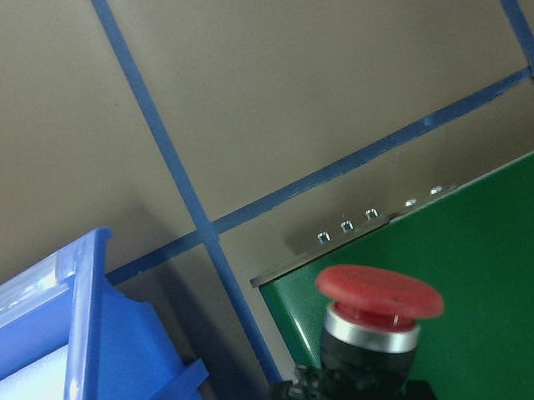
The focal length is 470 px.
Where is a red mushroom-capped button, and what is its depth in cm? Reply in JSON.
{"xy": [377, 298], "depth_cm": 14.3}
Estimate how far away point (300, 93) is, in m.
0.315
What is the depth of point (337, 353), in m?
0.145
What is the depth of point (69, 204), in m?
0.333
